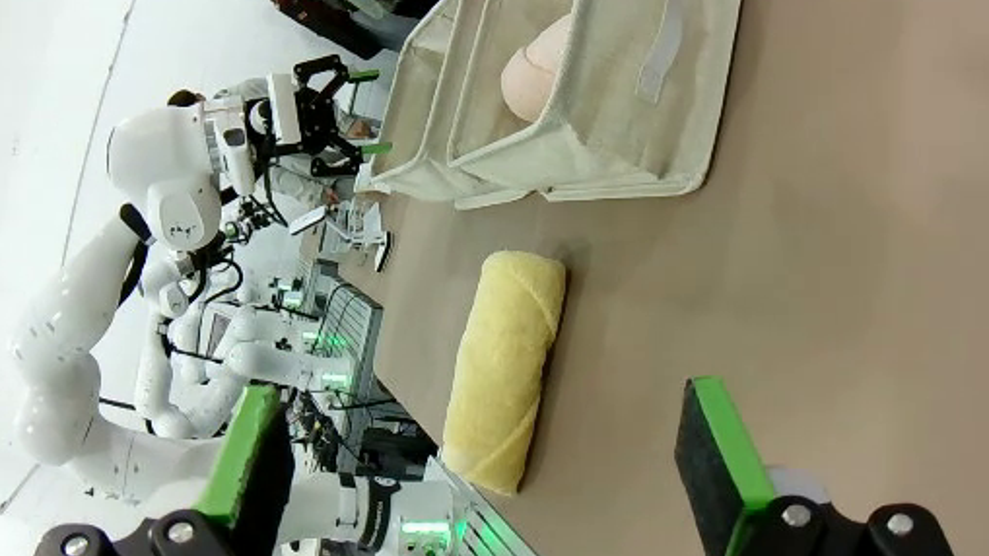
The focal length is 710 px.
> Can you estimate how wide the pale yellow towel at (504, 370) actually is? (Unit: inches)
Something like 3.1 inches.
